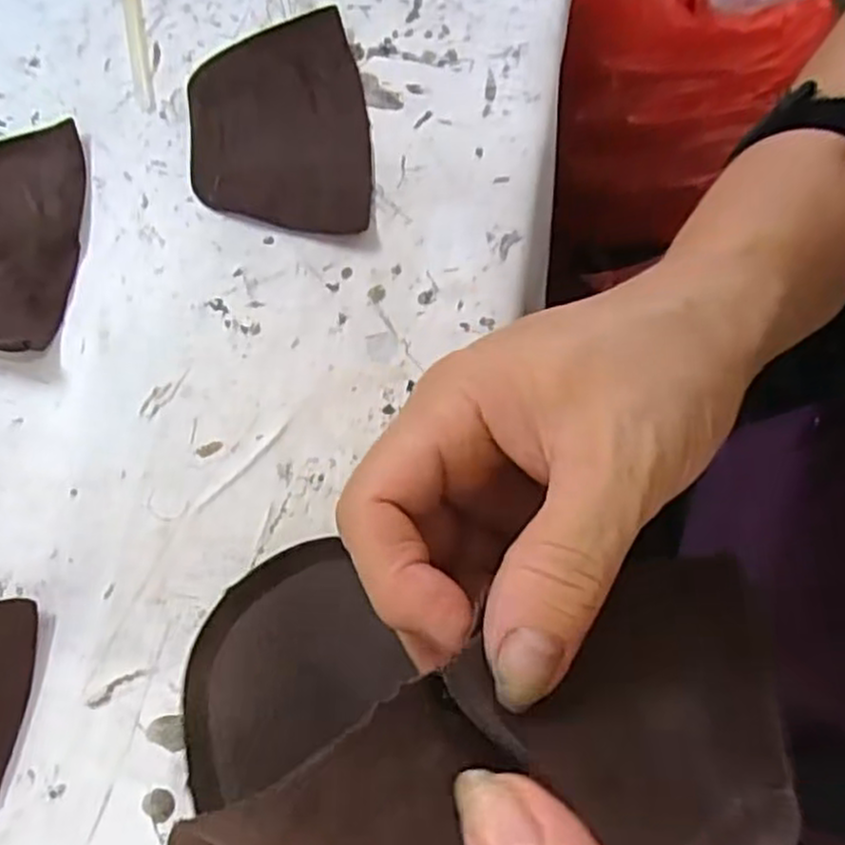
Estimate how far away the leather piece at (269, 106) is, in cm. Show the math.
Edges: (325, 6), (325, 236)
Actual span ≈ 9.5 cm
Apparent span = 236 − 6 = 230 px
Focal length ≈ 760 px
Depth = focal length × actual span ÷ apparent span = 760 × 9.5 ÷ 230 = 31.4 cm
